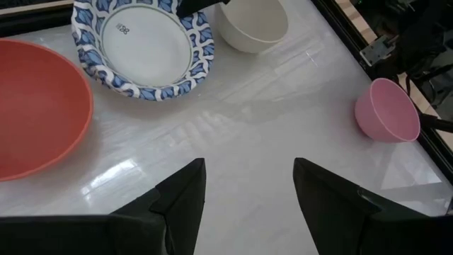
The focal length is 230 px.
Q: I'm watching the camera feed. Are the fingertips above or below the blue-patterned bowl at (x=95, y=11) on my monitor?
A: Below
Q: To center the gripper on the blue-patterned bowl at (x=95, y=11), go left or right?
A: Left
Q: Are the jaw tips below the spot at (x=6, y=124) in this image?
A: Yes
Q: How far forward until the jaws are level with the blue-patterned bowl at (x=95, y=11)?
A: 9.6 inches
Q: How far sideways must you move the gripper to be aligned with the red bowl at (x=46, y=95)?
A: 9.4 inches left
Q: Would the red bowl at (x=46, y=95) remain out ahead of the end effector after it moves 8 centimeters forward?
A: Yes
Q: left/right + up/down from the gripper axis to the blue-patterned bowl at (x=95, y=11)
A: 7.5 inches left / 4.0 inches up
